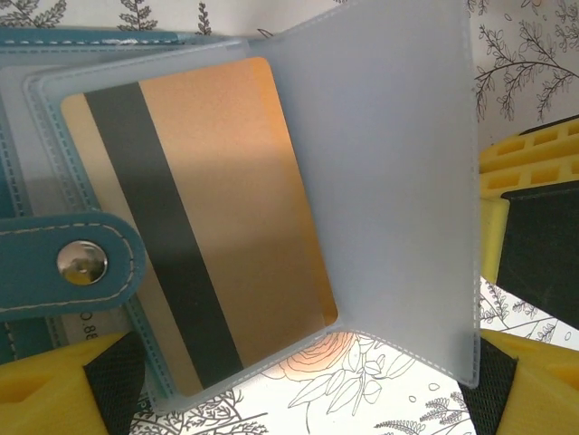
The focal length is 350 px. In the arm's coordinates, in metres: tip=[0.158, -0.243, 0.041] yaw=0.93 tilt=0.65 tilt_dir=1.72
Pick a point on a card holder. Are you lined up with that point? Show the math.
Card holder: pixel (36, 181)
Going straight down, the gripper lands at: (271, 328)
Gap right in the picture ≈ -0.060 m
Gap up in the picture ≈ 0.044 m
Picture right, in the arm's axes = (cos(yaw), sin(yaw)) = (cos(0.93), sin(0.93)) = (0.598, 0.802)
Picture up, in the arm's axes = (-sin(yaw), cos(yaw)) = (-0.802, 0.598)
Move = gap right · picture right + gap up · picture up = -0.060 · (0.598, 0.802) + 0.044 · (-0.802, 0.598) = (-0.071, -0.022) m
New position = tip + move = (0.158, -0.243) + (-0.071, -0.022) = (0.087, -0.265) m
Distance to move = √((-0.071)² + (-0.022)²) = 0.074 m
Lined up (within 0.02 m)? 0.074 ≥ 0.02, so no
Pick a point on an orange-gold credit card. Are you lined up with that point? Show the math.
Orange-gold credit card: pixel (227, 218)
Going straight down, the gripper lands at: (271, 328)
Gap right in the picture ≈ -0.014 m
Gap up in the picture ≈ 0.034 m
Picture right, in the arm's axes = (cos(yaw), sin(yaw)) = (cos(0.93), sin(0.93)) = (0.598, 0.802)
Picture up, in the arm's axes = (-sin(yaw), cos(yaw)) = (-0.802, 0.598)
Move = gap right · picture right + gap up · picture up = -0.014 · (0.598, 0.802) + 0.034 · (-0.802, 0.598) = (-0.036, 0.009) m
New position = tip + move = (0.158, -0.243) + (-0.036, 0.009) = (0.122, -0.234) m
Distance to move = √((-0.036)² + 0.009²) = 0.037 m
Lined up (within 0.02 m)? 0.037 ≥ 0.02, so no
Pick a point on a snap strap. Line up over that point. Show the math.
Snap strap: pixel (82, 263)
Going straight down, the gripper lands at: (271, 328)
Gap right in the picture ≈ -0.050 m
Gap up in the picture ≈ 0.025 m
Picture right, in the arm's axes = (cos(yaw), sin(yaw)) = (cos(0.93), sin(0.93)) = (0.598, 0.802)
Picture up, in the arm's axes = (-sin(yaw), cos(yaw)) = (-0.802, 0.598)
Move = gap right · picture right + gap up · picture up = -0.050 · (0.598, 0.802) + 0.025 · (-0.802, 0.598) = (-0.050, -0.025) m
New position = tip + move = (0.158, -0.243) + (-0.050, -0.025) = (0.108, -0.268) m
Distance to move = √((-0.050)² + (-0.025)²) = 0.056 m
Lined up before the move (within 0.02 m)? 0.056 ≥ 0.02, so no
